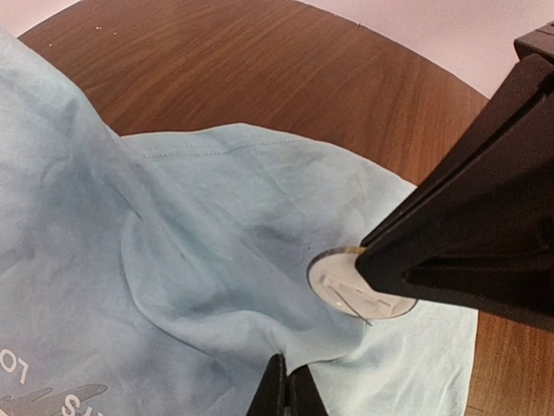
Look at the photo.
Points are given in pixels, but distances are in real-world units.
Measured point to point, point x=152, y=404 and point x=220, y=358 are 0.039 m apart.
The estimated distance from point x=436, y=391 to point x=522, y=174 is 0.138 m.
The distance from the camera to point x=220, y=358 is 0.113 m.
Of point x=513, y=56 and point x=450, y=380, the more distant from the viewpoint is point x=513, y=56.
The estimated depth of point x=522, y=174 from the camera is 0.037 m.
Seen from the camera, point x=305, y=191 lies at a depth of 0.164 m.
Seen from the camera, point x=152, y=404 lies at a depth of 0.101 m.
